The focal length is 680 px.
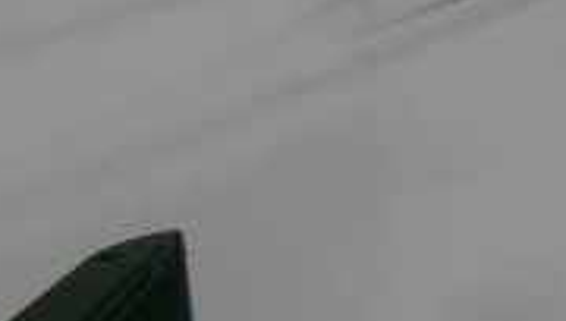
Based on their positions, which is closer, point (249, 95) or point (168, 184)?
point (168, 184)

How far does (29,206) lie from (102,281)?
115 millimetres

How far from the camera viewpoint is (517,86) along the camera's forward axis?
0.218 m

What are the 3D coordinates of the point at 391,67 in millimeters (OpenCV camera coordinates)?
(36, -30, 225)

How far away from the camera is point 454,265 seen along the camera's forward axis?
6.70 inches

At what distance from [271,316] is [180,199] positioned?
0.044m

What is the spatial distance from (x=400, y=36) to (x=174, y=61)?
75 mm

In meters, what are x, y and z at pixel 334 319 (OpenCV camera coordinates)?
(0.012, 0.038, 0.161)

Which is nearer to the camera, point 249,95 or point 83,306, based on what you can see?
point 83,306

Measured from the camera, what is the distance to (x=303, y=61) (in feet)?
0.747

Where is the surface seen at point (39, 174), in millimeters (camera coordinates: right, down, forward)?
(-63, 4, 197)

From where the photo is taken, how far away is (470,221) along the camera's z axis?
0.180m

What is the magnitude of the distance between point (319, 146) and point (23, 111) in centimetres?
8.5

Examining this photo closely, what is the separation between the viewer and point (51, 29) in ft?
0.790

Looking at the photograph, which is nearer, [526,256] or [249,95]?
[526,256]

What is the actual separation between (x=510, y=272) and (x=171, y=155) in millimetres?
99

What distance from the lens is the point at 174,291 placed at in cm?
9.1

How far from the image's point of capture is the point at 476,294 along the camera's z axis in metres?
0.164

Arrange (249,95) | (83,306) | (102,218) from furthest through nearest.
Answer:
1. (249,95)
2. (102,218)
3. (83,306)

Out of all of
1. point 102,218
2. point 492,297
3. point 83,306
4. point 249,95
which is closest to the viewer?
point 83,306

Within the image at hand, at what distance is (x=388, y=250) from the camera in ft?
0.572

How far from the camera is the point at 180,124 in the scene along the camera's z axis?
209 mm

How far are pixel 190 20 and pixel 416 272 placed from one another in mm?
122
